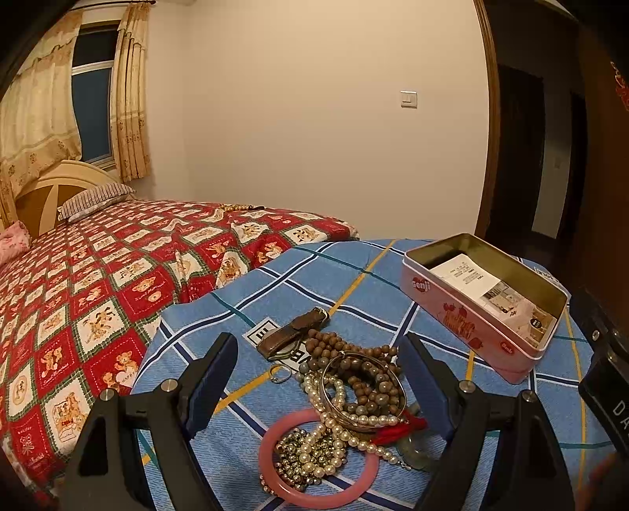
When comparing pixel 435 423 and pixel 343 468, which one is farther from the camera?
pixel 343 468

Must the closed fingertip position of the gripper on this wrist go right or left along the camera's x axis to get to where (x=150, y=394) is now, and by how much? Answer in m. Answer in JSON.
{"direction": "left", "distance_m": 0.058}

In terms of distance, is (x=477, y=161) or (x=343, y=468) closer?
(x=343, y=468)

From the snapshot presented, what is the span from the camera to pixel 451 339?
0.695 ft

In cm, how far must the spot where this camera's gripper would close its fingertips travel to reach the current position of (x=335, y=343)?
6.5

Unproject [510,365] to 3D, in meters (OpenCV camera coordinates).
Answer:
(0.174, 0.085, 0.153)

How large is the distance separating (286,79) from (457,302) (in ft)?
5.155

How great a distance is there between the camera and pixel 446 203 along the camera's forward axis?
1.121m

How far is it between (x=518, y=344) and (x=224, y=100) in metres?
2.010

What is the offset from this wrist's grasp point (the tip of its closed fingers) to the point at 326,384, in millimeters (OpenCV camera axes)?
(8, 50, 37)

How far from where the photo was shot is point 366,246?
1.201ft

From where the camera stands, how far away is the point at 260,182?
1598 mm

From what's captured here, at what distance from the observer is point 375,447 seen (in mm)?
118

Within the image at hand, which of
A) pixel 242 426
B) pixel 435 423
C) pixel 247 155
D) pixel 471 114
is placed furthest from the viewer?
pixel 247 155

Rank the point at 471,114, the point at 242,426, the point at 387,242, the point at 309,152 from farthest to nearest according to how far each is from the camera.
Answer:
the point at 309,152 > the point at 471,114 > the point at 387,242 > the point at 242,426

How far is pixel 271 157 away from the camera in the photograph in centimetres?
146.5

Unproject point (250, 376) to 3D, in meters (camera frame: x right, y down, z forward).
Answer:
(-0.054, 0.086, 0.179)

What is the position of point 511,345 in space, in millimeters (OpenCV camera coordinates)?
(169, 65, 152)

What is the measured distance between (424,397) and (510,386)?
0.540 feet

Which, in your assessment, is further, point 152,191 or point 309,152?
point 152,191

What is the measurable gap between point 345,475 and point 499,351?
0.549ft

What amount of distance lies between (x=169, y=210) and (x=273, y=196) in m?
0.953

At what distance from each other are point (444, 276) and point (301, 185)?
132.1 centimetres

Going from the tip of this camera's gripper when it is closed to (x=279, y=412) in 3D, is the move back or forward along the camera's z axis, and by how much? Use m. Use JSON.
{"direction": "forward", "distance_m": 0.023}

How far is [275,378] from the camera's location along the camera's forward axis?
0.182m

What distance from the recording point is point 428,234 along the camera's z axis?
4.101ft

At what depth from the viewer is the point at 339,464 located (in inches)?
4.44
